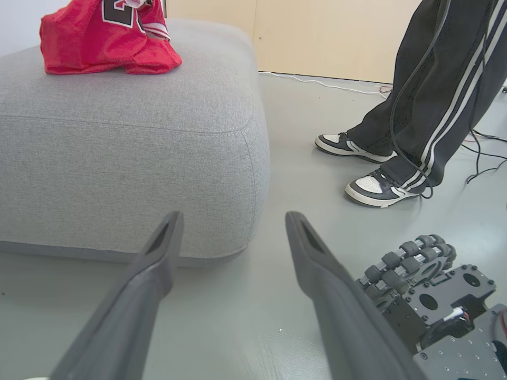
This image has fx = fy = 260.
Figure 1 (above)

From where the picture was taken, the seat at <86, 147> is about 31 cm away.
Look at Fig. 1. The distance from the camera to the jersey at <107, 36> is 33 cm.
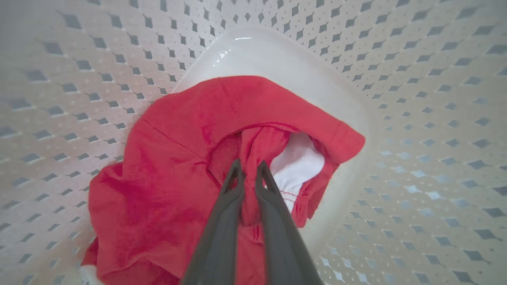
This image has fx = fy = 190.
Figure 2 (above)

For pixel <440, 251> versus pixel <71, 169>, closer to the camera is pixel <440, 251>.
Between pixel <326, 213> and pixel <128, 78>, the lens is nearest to pixel <128, 78>.
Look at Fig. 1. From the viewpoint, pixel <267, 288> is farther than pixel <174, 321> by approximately 8 cm.
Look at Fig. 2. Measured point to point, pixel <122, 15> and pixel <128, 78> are 4 cm apart.
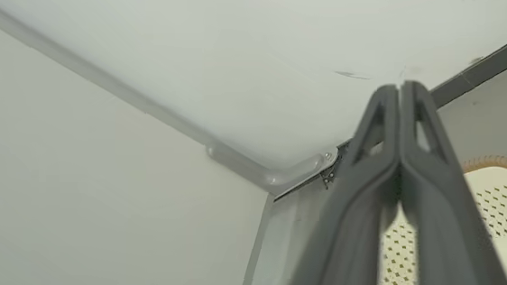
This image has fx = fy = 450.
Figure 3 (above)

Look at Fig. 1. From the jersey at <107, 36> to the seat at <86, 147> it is 16 cm.
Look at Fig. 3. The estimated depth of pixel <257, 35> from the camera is 75 cm.
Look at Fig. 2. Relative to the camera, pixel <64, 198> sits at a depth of 13 cm.
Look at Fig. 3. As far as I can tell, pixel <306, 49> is 74 cm from the camera.
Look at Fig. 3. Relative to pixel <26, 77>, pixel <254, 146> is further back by 19 cm.
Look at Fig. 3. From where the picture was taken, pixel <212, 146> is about 92 cm away.
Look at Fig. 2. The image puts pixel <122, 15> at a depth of 10 cm.
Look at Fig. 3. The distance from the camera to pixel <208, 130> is 95 cm.
